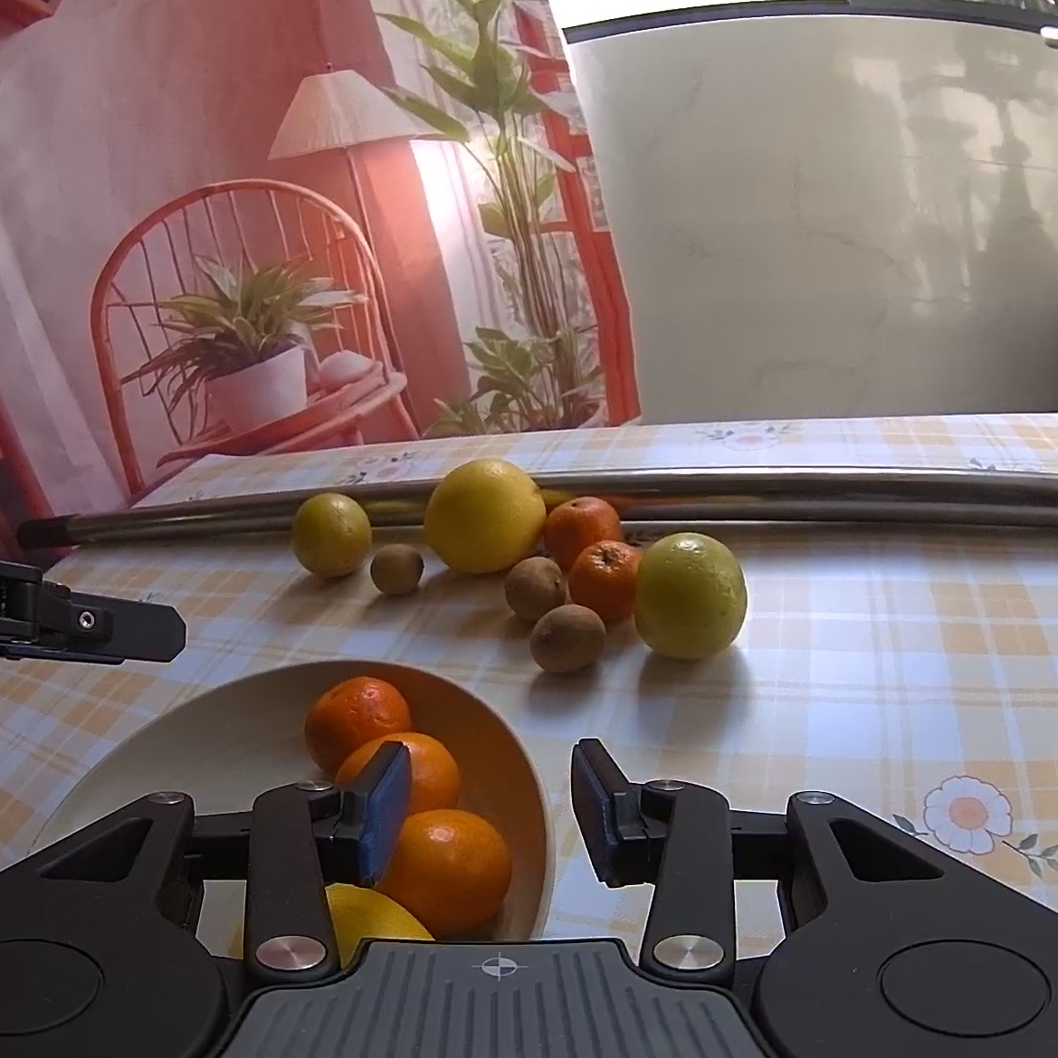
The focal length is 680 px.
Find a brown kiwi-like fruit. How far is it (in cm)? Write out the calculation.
Position in the image: (568, 639)
Endpoints: (541, 668), (595, 613)
Apparent size = sqrt((595 - 541)**2 + (668 - 613)**2) = 77 px
Actual size ~ 3.0 cm
Depth = focal length * actual size / apparent size = 680 * 3.0 / 77 = 26.5 cm
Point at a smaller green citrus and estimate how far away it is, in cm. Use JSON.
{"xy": [330, 533], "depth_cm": 36.3}
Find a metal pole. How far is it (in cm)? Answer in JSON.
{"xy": [838, 489], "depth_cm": 29.5}
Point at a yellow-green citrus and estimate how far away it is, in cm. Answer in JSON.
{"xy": [691, 595], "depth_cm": 23.5}
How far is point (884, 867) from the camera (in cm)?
7.1
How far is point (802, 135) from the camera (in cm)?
97.5
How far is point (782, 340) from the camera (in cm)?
122.9
